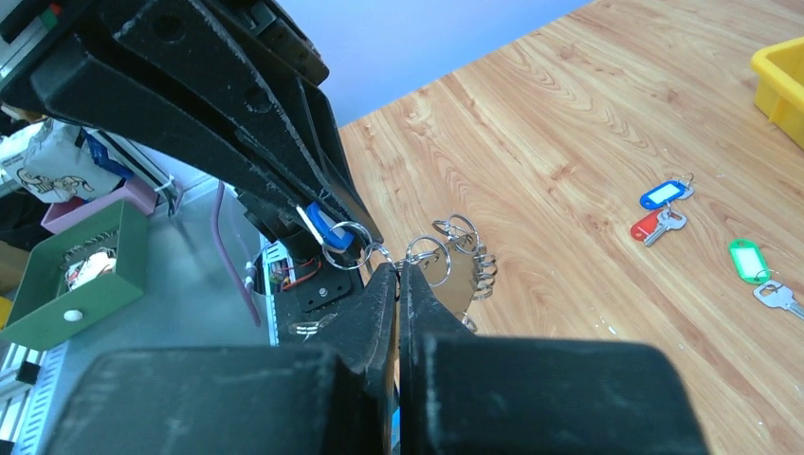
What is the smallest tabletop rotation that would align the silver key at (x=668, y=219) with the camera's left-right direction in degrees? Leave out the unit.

38

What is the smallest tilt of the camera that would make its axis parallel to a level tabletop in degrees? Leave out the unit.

48

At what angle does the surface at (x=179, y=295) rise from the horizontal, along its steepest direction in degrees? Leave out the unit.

0

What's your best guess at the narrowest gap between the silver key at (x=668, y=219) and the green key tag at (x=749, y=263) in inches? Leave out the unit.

1.7

